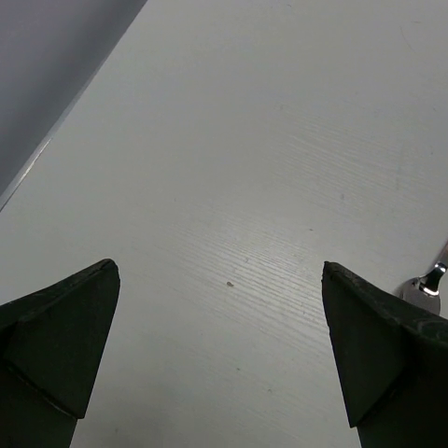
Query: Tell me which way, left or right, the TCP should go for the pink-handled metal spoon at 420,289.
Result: right
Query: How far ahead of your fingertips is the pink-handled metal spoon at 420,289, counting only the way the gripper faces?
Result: 94 mm
